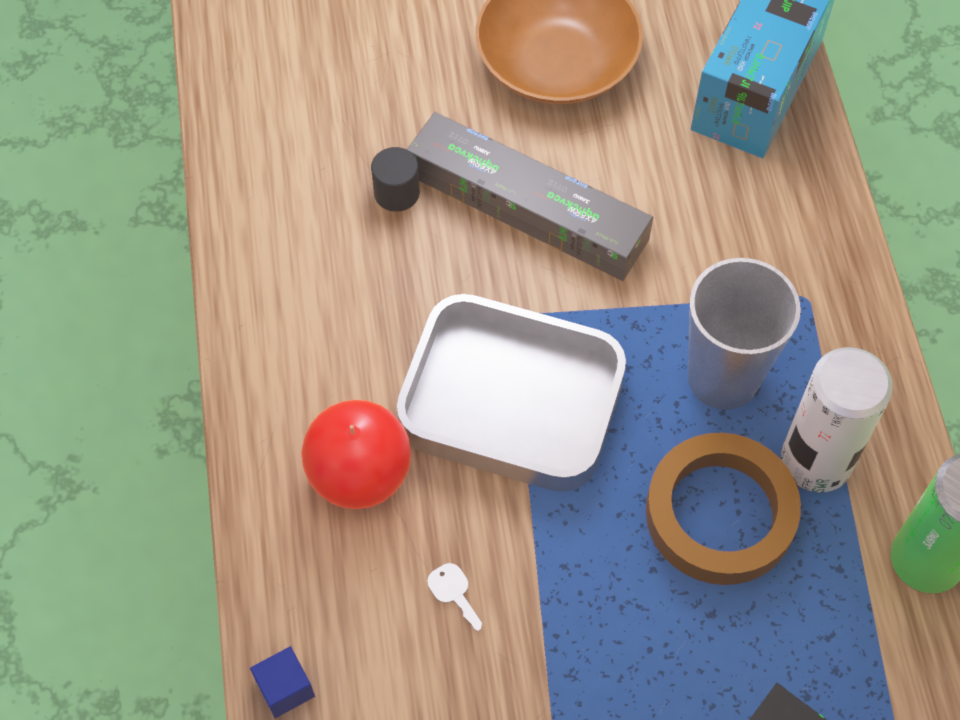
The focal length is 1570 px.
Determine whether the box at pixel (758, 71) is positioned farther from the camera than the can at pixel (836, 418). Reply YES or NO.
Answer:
YES
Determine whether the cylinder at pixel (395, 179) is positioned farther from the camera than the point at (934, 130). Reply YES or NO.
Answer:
NO
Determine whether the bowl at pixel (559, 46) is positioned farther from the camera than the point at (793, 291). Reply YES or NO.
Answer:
YES
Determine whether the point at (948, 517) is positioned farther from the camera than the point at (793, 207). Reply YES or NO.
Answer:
NO
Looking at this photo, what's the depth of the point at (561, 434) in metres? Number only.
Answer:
1.17
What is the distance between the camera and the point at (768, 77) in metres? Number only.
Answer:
1.23
